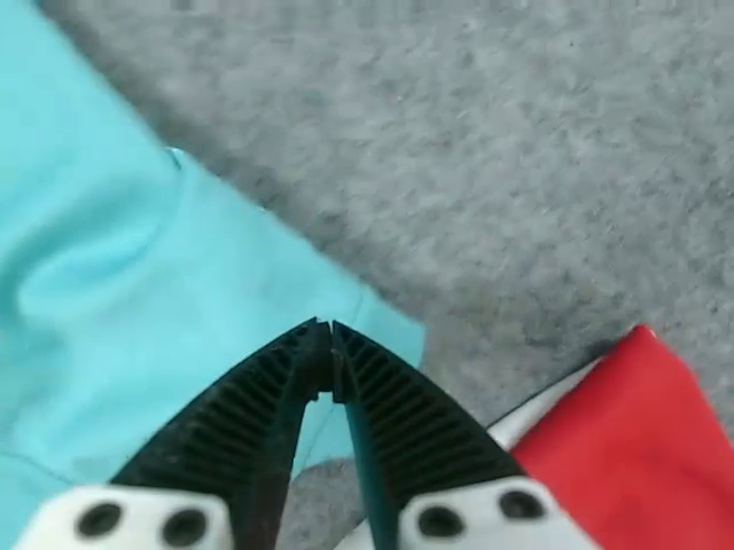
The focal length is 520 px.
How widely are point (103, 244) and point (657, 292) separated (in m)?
0.190

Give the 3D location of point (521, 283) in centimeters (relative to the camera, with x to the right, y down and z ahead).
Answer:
(5.8, 0.6, 18.7)

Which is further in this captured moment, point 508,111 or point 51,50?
point 508,111

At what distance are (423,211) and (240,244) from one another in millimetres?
61

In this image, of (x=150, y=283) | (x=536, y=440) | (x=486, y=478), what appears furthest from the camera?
(x=536, y=440)

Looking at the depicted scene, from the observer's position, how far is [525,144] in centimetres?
17.0

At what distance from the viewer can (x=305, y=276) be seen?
0.528 feet

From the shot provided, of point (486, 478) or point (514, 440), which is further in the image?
point (514, 440)

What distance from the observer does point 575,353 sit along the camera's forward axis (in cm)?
19.9

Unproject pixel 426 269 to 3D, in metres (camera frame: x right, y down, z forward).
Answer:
(0.023, 0.001, 0.181)

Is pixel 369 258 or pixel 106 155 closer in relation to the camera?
pixel 106 155

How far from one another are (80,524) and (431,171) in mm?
134

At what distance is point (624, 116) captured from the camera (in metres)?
0.171

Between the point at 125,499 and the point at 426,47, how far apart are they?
0.140 metres

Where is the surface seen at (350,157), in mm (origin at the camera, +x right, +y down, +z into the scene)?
(-3, -35, 166)

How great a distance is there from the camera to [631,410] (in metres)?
0.166

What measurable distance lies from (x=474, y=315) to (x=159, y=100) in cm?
12.6

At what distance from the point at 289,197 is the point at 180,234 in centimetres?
3.6

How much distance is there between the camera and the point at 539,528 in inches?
2.86

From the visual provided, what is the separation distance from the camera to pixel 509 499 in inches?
3.10

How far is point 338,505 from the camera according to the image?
8.36 inches

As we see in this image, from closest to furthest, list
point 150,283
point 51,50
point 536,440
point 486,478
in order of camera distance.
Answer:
point 486,478 → point 51,50 → point 150,283 → point 536,440

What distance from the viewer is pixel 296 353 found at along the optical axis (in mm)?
120
